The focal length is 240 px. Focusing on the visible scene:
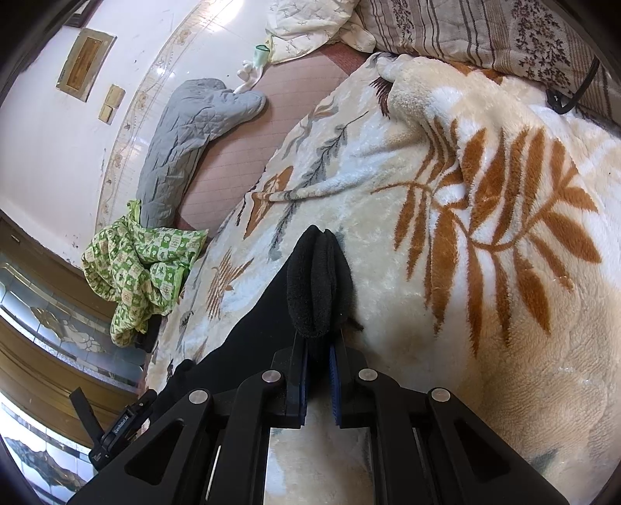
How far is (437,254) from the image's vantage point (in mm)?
102

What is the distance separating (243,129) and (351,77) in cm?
29.3

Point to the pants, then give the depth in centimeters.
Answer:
[318, 283], 12.8 centimeters

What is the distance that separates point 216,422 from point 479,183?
0.146 metres

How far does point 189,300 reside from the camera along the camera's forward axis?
53.3 cm

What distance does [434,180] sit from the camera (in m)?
0.136

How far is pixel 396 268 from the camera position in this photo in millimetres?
135

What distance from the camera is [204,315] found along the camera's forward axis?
39.3 cm

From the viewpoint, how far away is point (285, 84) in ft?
1.466

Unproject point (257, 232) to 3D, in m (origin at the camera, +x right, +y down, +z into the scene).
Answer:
(-0.091, -0.055, 0.361)

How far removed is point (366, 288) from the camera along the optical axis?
5.78 inches

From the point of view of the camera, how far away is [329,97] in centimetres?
42.5

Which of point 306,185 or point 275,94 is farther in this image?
point 275,94

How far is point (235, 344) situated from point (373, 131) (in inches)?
10.27

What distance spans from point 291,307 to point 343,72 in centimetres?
57.6

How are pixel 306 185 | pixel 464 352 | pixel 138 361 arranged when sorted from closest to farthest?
pixel 464 352 < pixel 306 185 < pixel 138 361

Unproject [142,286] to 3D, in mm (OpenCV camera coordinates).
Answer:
(-563, 60, 623)

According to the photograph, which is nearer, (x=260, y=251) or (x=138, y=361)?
(x=260, y=251)
